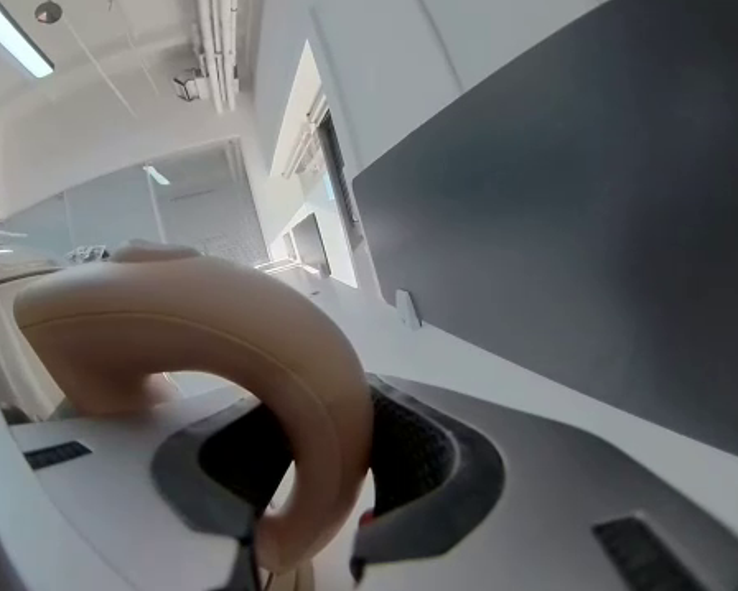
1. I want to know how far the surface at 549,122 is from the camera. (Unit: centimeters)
Close to 11.2 cm.
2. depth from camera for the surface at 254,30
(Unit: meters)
1.258 m, roughly.
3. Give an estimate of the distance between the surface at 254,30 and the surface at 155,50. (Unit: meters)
Somewhere around 1.516 m.
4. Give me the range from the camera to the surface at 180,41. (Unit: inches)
55.6 in or so.
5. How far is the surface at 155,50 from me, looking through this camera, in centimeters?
The surface at 155,50 sits about 132.9 cm away.
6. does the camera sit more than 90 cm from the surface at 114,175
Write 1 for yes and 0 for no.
1
